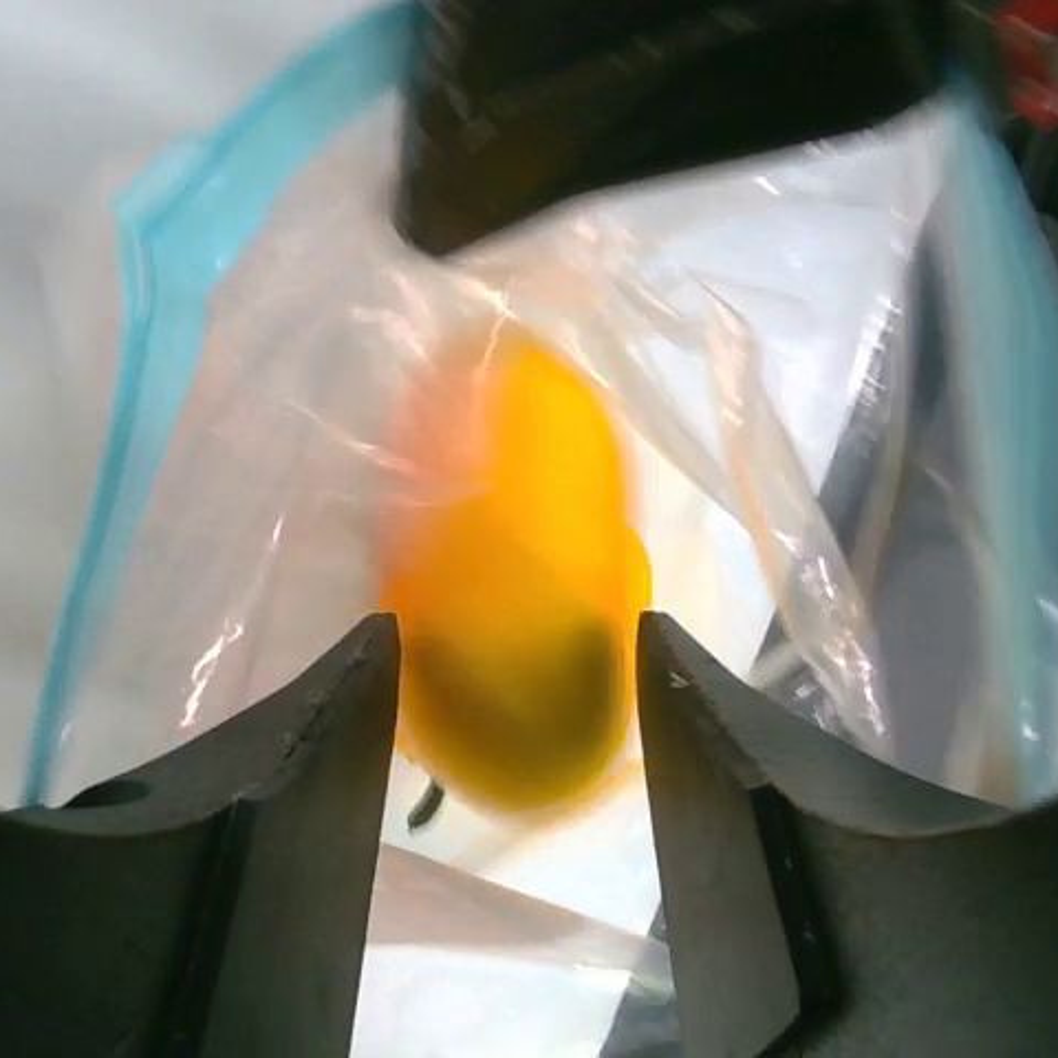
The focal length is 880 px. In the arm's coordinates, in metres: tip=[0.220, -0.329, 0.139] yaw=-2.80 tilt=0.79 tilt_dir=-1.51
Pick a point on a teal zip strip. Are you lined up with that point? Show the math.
Teal zip strip: at (144, 351)
Where the gripper would land if lowered vertically: (505, 626)
Error right in the picture ≈ -0.070 m
Error up in the picture ≈ 0.054 m
Picture right, in the arm's axes = (cos(yaw), sin(yaw)) = (cos(-2.80), sin(-2.80)) = (-0.942, -0.335)
Picture up, in the arm's axes = (-sin(yaw), cos(yaw)) = (0.335, -0.942)
Move = error right × picture right + error up × picture up = -0.070 × (-0.942, -0.335) + 0.054 × (0.335, -0.942) = (0.084, -0.027) m
Target = tip + move = (0.220, -0.329) + (0.084, -0.027) = (0.304, -0.356) m
Length of the move = √(0.084² + (-0.027)²) = 0.088 m
Lined up (within 0.02 m)? 0.088 ≥ 0.02, so no
